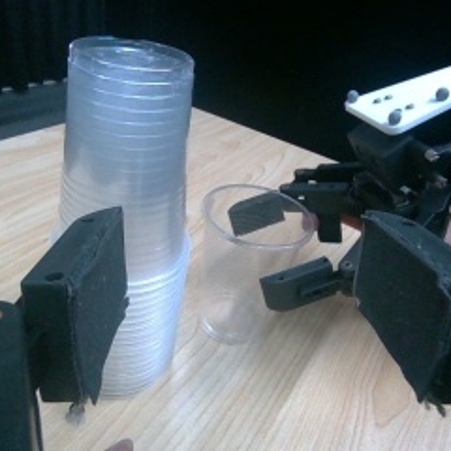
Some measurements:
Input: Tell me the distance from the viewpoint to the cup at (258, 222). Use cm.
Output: The camera is 28.8 cm from the cup at (258, 222).
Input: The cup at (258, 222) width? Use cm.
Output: Best guess: 5.3 cm.
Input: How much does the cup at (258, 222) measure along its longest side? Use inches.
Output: Maybe 4.0 in.
